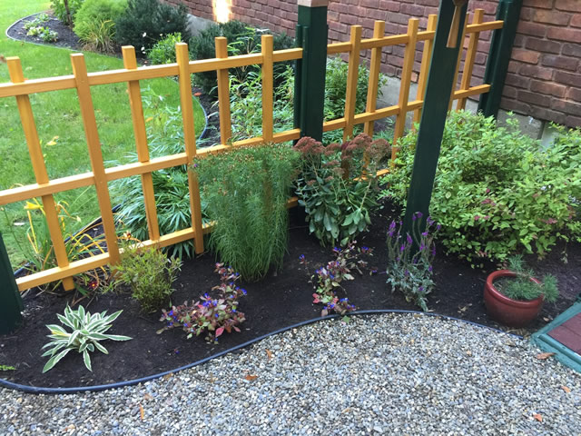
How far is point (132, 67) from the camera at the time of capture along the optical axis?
2693mm

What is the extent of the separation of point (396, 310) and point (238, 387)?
1.07 m

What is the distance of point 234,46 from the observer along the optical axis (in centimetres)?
634

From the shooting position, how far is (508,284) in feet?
9.78

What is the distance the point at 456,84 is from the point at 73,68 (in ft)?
11.7

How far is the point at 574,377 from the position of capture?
257 cm

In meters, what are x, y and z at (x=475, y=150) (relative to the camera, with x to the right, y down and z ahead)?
(1.29, -0.47, 3.46)

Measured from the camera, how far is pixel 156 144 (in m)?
4.36

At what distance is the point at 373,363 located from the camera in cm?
262

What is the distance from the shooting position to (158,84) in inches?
273

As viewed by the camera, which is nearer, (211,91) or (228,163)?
(228,163)

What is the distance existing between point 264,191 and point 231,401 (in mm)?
1201

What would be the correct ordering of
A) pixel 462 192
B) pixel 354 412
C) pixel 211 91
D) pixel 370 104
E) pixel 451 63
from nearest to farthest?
pixel 354 412 < pixel 451 63 < pixel 462 192 < pixel 370 104 < pixel 211 91

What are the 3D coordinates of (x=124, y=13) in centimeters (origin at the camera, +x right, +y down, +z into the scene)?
(-289, -357, 861)

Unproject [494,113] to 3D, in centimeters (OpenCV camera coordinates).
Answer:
(204, -104, 494)

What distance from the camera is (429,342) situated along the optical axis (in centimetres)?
277

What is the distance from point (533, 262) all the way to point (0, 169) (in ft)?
15.1

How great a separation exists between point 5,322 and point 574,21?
4.72 meters

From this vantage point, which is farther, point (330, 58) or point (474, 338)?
point (330, 58)

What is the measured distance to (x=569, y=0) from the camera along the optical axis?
13.4 ft

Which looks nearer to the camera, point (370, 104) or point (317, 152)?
point (317, 152)

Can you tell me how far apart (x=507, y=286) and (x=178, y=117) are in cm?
317

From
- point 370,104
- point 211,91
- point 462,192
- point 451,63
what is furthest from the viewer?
point 211,91
